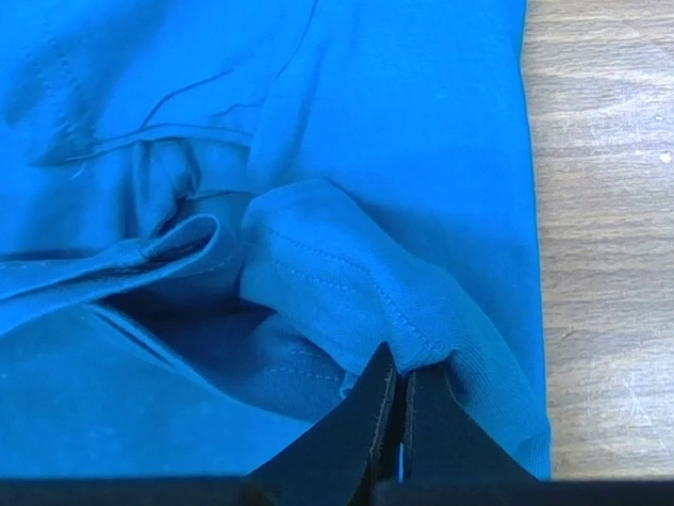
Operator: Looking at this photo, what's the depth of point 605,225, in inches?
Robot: 7.6 in
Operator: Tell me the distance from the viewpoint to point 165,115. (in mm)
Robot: 207 mm
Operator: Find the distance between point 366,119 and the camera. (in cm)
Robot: 19.5 cm
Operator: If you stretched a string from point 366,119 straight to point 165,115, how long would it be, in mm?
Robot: 58 mm
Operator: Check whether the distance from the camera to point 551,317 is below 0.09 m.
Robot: no
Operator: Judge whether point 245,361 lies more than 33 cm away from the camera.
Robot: no
